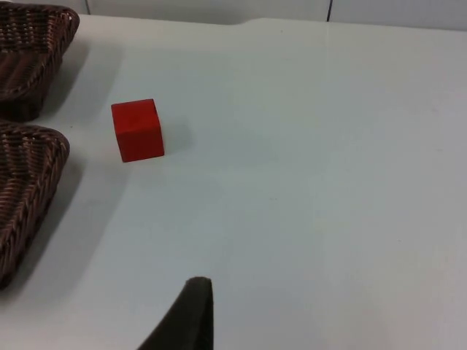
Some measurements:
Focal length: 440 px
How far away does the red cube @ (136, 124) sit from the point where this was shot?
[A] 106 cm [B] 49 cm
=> [B] 49 cm
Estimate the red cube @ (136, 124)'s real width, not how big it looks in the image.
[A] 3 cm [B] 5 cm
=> [B] 5 cm
